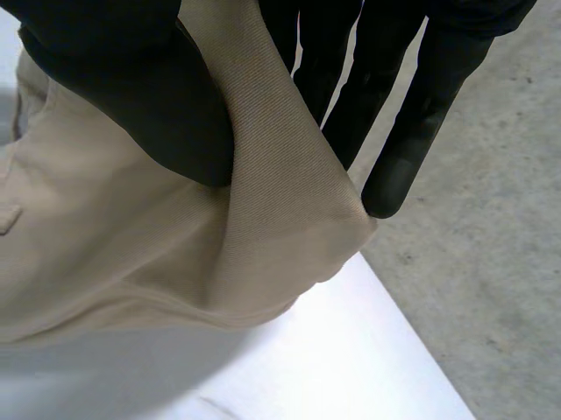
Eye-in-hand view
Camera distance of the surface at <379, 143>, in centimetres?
71.8 centimetres

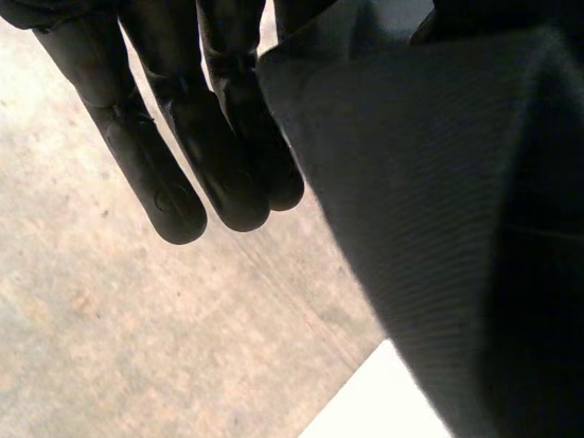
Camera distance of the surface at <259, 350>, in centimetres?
69.2 centimetres

